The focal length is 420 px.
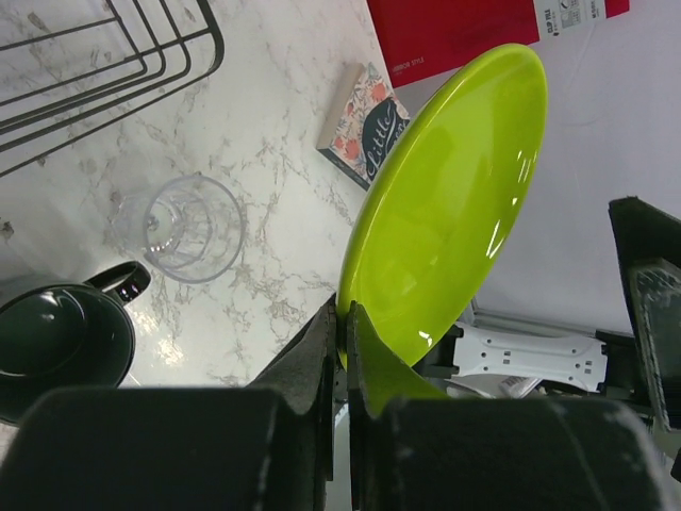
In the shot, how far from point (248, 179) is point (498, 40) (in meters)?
0.370

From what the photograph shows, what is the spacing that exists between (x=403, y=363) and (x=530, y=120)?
0.147 metres

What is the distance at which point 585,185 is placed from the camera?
61.9cm

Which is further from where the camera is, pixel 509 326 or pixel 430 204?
pixel 509 326

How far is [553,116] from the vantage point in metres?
0.581

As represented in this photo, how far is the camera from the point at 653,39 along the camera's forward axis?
1.575ft

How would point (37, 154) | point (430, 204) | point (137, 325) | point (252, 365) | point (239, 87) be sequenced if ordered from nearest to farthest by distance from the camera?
1. point (430, 204)
2. point (37, 154)
3. point (137, 325)
4. point (239, 87)
5. point (252, 365)

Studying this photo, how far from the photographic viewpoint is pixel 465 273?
22.0 cm

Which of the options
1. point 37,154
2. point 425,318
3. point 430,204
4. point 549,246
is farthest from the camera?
point 549,246

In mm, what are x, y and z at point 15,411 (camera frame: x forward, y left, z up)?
(254, 204, -95)

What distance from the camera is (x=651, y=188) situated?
0.573 meters

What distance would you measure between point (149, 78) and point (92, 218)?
134 millimetres

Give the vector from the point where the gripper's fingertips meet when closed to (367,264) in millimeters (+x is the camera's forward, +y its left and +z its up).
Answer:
(11, -10, 16)

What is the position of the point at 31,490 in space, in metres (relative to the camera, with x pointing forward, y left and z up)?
(0.029, 0.022, -0.017)

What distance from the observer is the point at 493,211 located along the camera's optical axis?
8.32 inches

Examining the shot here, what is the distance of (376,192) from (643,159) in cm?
59.6

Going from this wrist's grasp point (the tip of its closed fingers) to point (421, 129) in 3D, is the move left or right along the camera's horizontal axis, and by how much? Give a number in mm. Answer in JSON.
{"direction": "right", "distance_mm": 24}

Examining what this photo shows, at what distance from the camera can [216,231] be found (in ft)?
1.415

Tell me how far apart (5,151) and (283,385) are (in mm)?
340

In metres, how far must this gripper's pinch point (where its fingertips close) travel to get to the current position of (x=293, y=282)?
0.374

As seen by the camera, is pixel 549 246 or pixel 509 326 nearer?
pixel 549 246

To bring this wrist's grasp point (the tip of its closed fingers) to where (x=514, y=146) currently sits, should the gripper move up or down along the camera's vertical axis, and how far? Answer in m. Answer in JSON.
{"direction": "up", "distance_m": 0.070}

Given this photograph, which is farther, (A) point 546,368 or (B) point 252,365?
(A) point 546,368

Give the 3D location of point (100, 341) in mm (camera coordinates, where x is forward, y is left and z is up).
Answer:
(320, 191, -65)

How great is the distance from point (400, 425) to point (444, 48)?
63.1cm

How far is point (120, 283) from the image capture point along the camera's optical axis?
294 mm

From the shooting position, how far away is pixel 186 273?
1.350 ft
